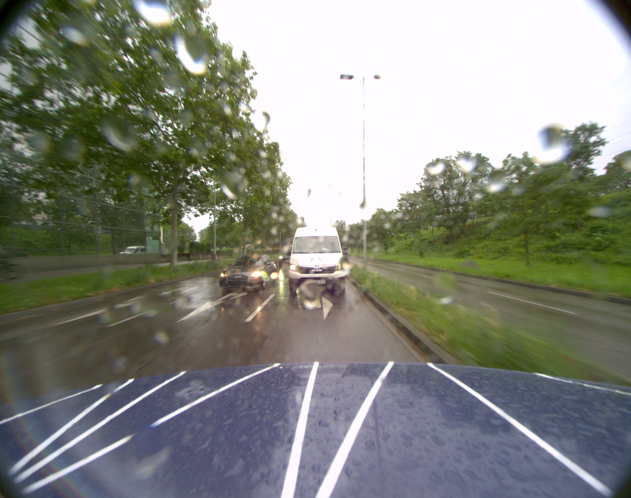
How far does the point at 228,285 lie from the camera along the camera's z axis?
25.4 feet

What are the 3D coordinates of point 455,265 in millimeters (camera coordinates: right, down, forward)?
(12082, 1242, 19313)

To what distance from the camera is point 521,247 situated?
20.2 meters

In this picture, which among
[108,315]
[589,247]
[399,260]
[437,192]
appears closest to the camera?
[108,315]

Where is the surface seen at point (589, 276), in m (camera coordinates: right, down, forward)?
(13.44, 1.21, 10.92)

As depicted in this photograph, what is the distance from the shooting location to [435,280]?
12.5m

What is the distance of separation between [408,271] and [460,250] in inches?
500

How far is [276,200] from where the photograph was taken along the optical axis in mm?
28248

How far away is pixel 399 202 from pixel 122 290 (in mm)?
31511

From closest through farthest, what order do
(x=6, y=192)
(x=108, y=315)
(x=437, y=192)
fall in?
1. (x=108, y=315)
2. (x=6, y=192)
3. (x=437, y=192)

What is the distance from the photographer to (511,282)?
11.1 meters

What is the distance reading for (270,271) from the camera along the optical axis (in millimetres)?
10004

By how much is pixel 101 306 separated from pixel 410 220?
32012 millimetres

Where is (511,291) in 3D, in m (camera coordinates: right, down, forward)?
(8.28, 1.71, 9.41)

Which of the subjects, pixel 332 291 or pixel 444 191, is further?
pixel 444 191

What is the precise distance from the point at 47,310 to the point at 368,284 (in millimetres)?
9584

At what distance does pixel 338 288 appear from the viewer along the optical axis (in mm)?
8447

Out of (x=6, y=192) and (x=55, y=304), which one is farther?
(x=6, y=192)

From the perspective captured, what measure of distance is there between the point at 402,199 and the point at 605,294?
23270mm

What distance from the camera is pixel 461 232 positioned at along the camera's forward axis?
111ft

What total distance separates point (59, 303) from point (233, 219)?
20.2 m

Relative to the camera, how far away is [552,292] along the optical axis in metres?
8.90
